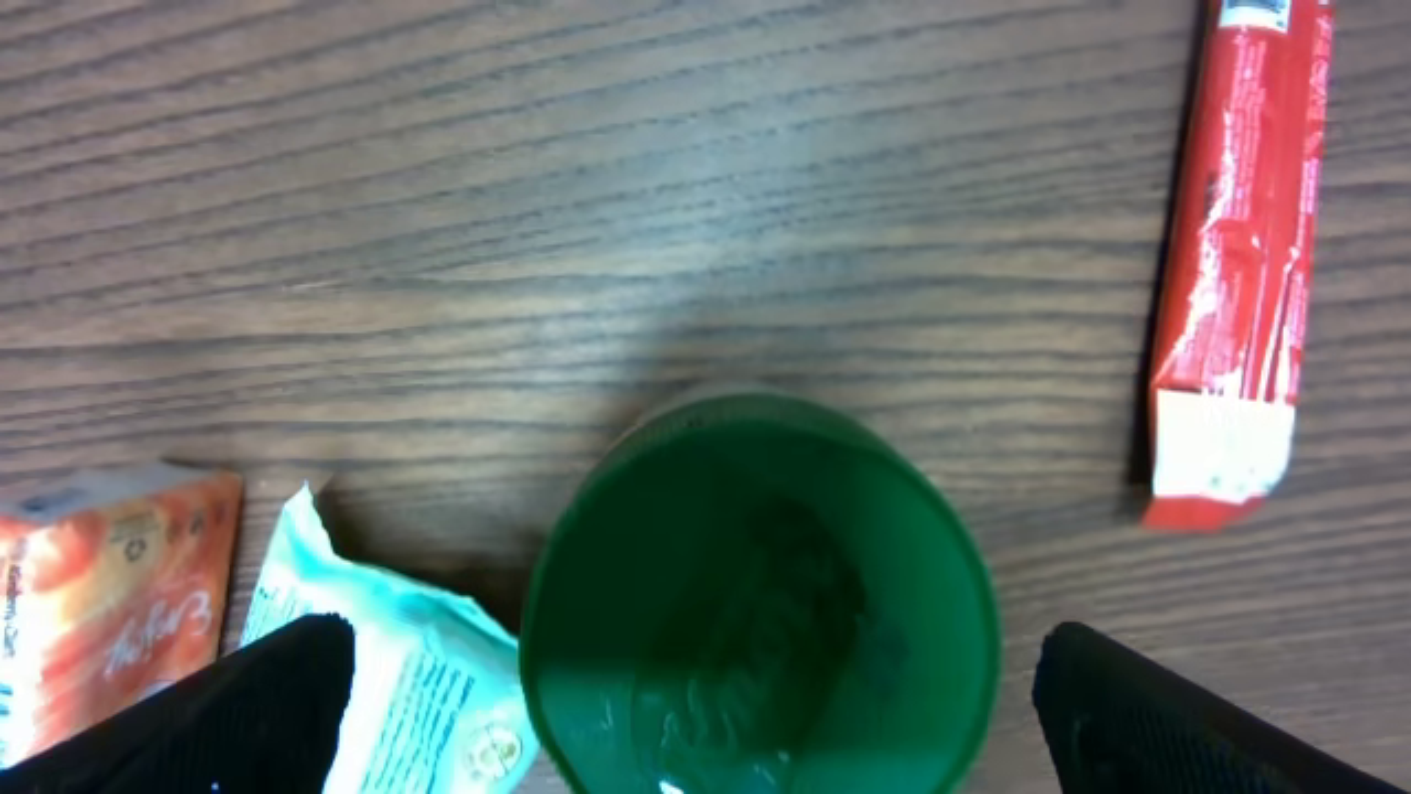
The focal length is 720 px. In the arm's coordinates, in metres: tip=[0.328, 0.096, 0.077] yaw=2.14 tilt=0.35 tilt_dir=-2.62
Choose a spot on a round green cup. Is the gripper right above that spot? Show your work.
Round green cup: pixel (755, 596)
Where the gripper would land: (697, 656)
Offset right in the picture ~ 0.007 m
Offset up in the picture ~ 0.010 m
Picture right, in the arm's axes = (cos(yaw), sin(yaw)) = (cos(2.14), sin(2.14)) = (-0.539, 0.842)
Picture up, in the arm's axes = (-sin(yaw), cos(yaw)) = (-0.842, -0.539)
Move = offset right * picture right + offset up * picture up = 0.007 * (-0.539, 0.842) + 0.010 * (-0.842, -0.539) = (-0.012, 0.001) m
New position = tip + move = (0.328, 0.096) + (-0.012, 0.001) = (0.316, 0.097) m
Distance to move = sqrt((-0.012)**2 + 0.001**2) = 0.012 m
Lined up (within 0.02 m)? 0.012 < 0.02, so yes
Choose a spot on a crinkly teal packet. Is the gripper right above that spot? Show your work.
Crinkly teal packet: pixel (386, 671)
Where the gripper would land: (697, 656)
Offset right in the picture ~ -0.068 m
Offset up in the picture ~ -0.031 m
Picture right, in the arm's axes = (cos(yaw), sin(yaw)) = (cos(2.14), sin(2.14)) = (-0.539, 0.842)
Picture up, in the arm's axes = (-sin(yaw), cos(yaw)) = (-0.842, -0.539)
Move = offset right * picture right + offset up * picture up = -0.068 * (-0.539, 0.842) + (-0.031) * (-0.842, -0.539) = (0.063, -0.041) m
New position = tip + move = (0.328, 0.096) + (0.063, -0.041) = (0.391, 0.055) m
Distance to move = sqrt(0.063**2 + (-0.041)**2) = 0.075 m
Lined up (within 0.02 m)? 0.075 >= 0.02, so no
